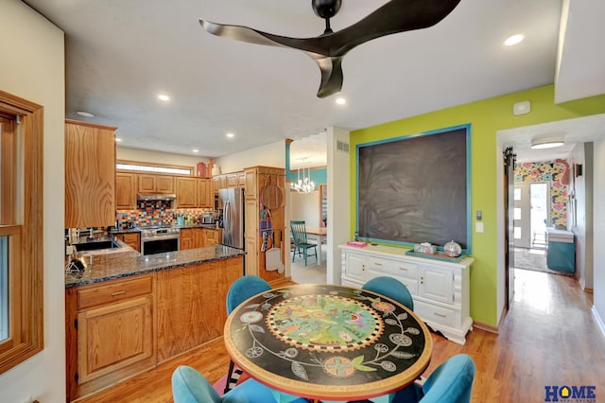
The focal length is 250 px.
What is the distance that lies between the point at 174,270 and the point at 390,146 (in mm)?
3061

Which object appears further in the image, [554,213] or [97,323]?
[554,213]

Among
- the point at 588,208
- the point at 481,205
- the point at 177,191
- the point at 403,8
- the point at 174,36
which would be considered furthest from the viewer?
the point at 177,191

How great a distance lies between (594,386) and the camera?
1.91 m

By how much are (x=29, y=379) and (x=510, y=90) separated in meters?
4.36

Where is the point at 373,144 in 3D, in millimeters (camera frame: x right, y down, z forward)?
(1063, -852, 3668)

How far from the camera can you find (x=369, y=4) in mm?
1407

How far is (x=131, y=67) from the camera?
2074 millimetres

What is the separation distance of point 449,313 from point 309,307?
186cm

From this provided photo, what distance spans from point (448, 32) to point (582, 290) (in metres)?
4.77

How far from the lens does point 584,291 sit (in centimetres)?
380

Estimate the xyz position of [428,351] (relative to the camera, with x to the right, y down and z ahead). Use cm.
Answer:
(61, 72, 119)

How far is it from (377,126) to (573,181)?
4.11 m

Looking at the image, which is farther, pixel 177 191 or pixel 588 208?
pixel 177 191

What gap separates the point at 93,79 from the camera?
7.47 ft

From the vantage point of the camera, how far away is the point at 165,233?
5066 millimetres

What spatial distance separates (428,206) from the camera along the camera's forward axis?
314cm

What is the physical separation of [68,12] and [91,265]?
6.50 ft

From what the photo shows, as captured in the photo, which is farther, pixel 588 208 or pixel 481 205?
pixel 588 208

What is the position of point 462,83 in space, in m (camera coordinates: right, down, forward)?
(1.53, -1.12, 2.35)

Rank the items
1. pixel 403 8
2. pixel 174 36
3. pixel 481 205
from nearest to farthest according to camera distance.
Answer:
1. pixel 403 8
2. pixel 174 36
3. pixel 481 205

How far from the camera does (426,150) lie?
3.15m

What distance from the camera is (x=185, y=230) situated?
5.38 metres
